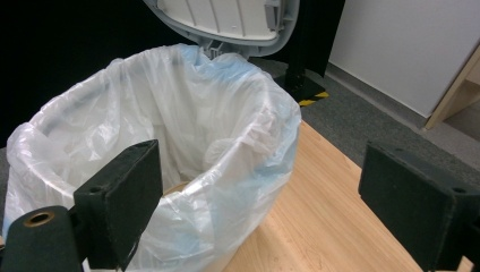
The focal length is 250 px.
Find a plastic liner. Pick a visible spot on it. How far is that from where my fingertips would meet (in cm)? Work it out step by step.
Where the fingertips would meet: pixel (258, 154), depth ≈ 11.2 cm
Plastic liner: pixel (170, 141), depth ≈ 35.5 cm
Forward = object depth − fingertip depth = 35.5 − 11.2 = 24.3 cm
Right of the fingertips ≈ -10.8 cm
Down from the fingertips ≈ -0.2 cm
Straight-line distance = √(forward² + right² + down²) = √(24.3² + (-10.8)² + (-0.2)²) = 26.6 cm
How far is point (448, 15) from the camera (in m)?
1.09
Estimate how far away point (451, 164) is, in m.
1.20
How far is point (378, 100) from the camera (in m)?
1.55
